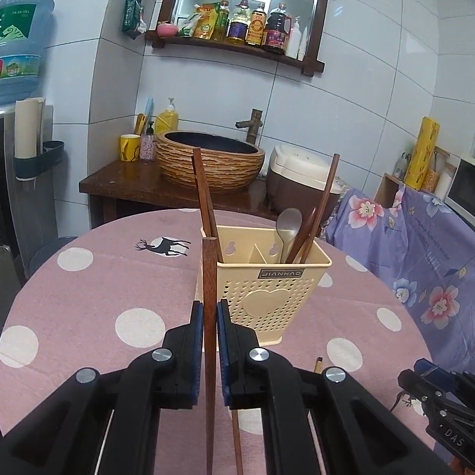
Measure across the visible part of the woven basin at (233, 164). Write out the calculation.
True span: about 34.3 cm
Opposite edges: (155, 154), (260, 169)
Apparent span = sqrt((260 - 155)^2 + (169 - 154)^2) = 106 px
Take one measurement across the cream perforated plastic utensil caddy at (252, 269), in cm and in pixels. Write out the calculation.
True span: about 12.0 cm
Opposite edges: (222, 250), (303, 303)
Apparent span = sqrt((303 - 222)^2 + (303 - 250)^2) = 97 px
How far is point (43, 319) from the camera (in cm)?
28.7
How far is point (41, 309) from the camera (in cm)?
29.9
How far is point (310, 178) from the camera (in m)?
0.617
